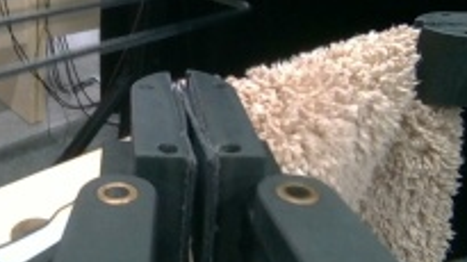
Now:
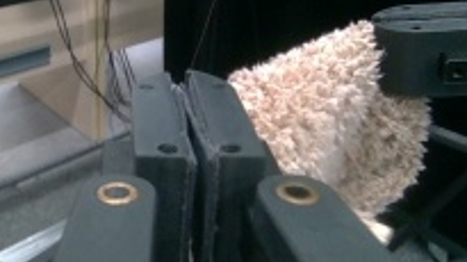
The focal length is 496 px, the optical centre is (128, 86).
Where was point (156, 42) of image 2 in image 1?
[94, 30]
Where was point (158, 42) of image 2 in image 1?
[96, 30]
